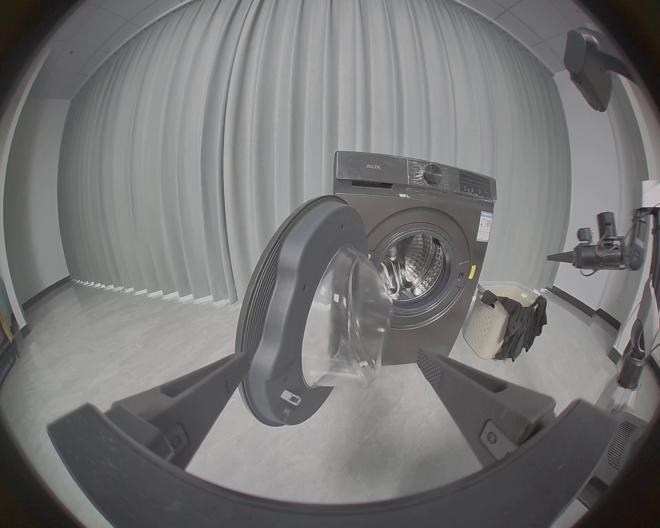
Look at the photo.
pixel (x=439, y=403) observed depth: 20.8 inches
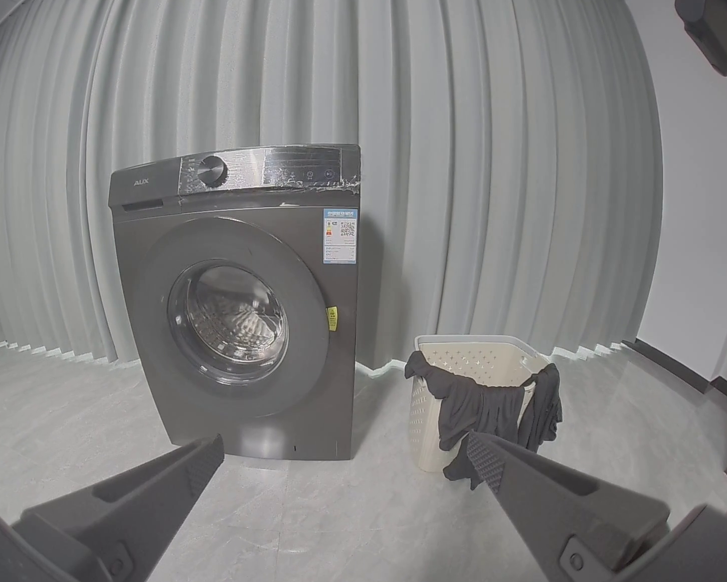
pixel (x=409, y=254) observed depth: 45.8 inches
